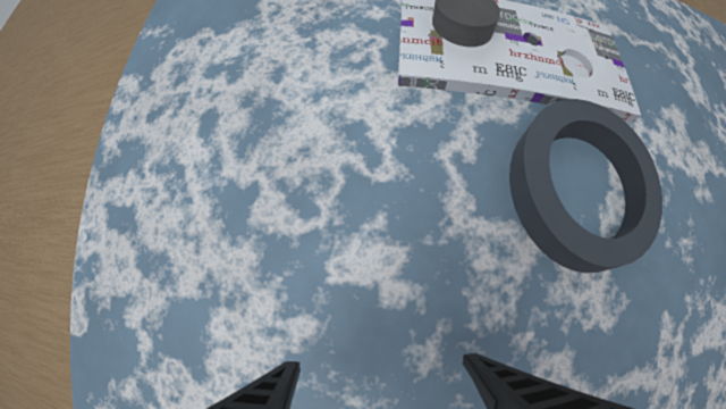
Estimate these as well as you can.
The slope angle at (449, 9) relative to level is 1°.
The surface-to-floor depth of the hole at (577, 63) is 0.008 meters.
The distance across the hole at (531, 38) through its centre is 0.015 meters.
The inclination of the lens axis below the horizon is 72°.
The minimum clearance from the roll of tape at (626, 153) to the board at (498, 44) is 0.009 meters.
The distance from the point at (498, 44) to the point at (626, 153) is 0.118 meters.
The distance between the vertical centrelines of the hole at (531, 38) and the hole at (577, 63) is 0.040 meters.
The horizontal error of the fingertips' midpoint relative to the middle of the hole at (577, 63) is 0.242 meters.
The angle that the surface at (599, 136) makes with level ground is 90°.
